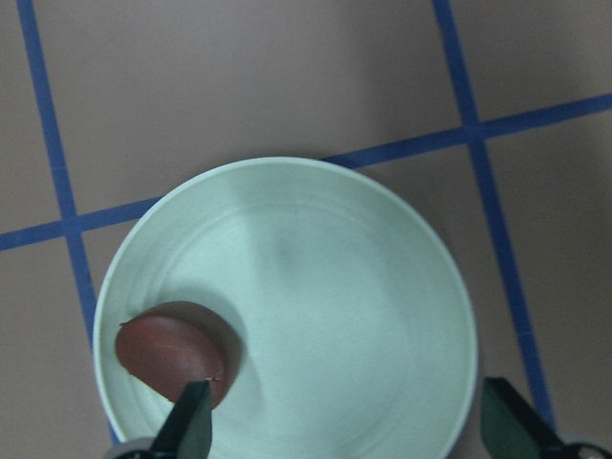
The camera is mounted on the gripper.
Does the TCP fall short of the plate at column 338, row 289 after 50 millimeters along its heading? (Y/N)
Y
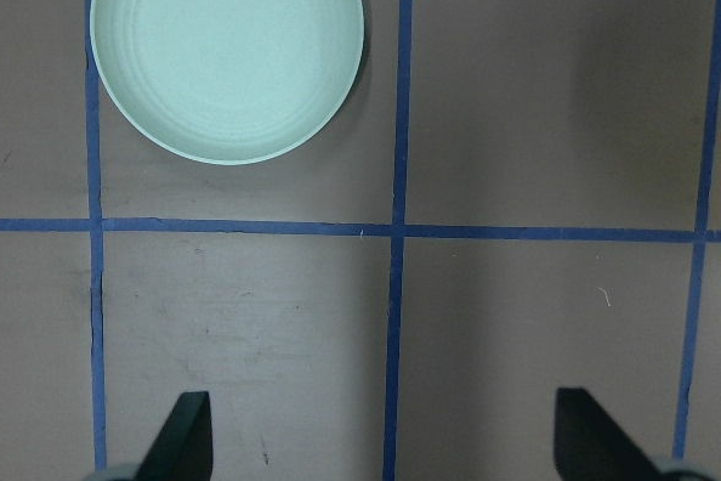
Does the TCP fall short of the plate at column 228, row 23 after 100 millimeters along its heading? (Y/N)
Y
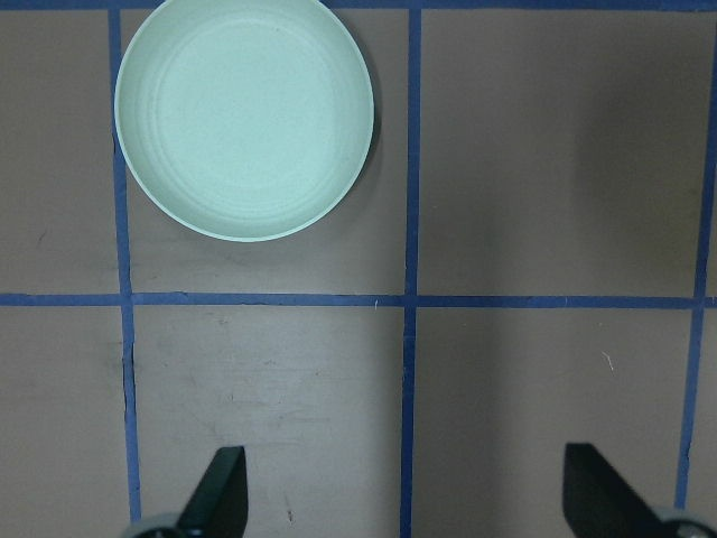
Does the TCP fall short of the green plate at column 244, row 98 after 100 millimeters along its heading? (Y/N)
Y
